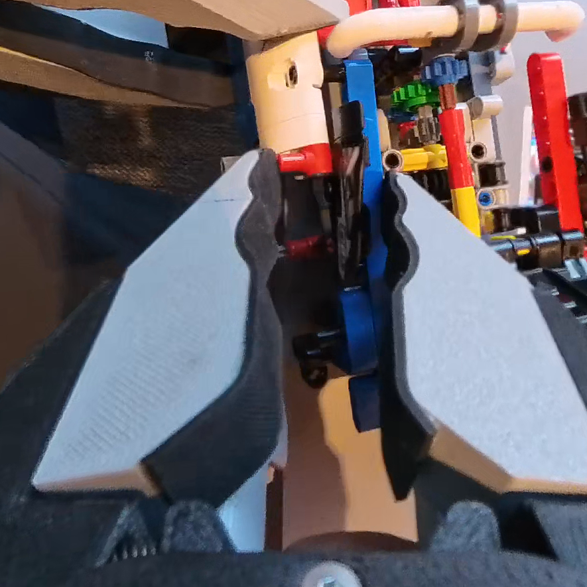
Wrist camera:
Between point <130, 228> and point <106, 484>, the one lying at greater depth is point <130, 228>.
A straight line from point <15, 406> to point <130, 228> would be 0.232 m long.
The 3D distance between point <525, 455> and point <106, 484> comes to 0.051 m.
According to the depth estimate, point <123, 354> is 0.084 m from the camera.
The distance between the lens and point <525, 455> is 0.068 m.
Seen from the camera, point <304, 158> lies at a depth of 0.140 m.
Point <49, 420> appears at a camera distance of 0.075 m.
